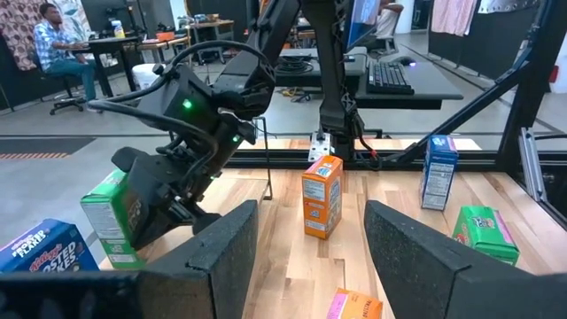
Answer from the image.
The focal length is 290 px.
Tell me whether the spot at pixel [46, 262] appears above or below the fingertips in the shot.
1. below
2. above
1. below
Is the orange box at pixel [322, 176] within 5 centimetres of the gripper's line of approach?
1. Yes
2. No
2. No
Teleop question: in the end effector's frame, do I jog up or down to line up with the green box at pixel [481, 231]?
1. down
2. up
1. down
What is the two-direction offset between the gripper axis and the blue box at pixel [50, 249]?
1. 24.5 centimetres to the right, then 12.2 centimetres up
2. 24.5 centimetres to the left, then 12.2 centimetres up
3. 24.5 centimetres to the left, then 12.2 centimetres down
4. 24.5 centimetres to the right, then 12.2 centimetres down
3. 24.5 centimetres to the left, then 12.2 centimetres down
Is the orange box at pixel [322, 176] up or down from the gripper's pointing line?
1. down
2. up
1. down
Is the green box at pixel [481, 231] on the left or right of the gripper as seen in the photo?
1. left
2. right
2. right
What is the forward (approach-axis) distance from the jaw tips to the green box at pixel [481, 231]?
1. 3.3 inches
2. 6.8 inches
2. 6.8 inches
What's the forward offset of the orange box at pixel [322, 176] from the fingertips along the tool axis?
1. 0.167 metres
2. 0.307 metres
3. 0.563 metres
2. 0.307 metres
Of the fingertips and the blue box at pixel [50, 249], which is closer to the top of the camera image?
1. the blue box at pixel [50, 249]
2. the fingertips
2. the fingertips
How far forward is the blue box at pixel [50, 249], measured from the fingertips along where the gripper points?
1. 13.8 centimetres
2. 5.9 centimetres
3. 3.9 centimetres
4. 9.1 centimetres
1. 13.8 centimetres
